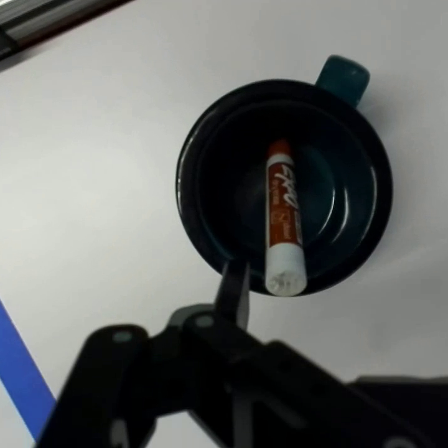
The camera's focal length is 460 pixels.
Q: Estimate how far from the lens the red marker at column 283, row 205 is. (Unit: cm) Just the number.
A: 20.9
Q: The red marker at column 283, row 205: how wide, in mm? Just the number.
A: 15
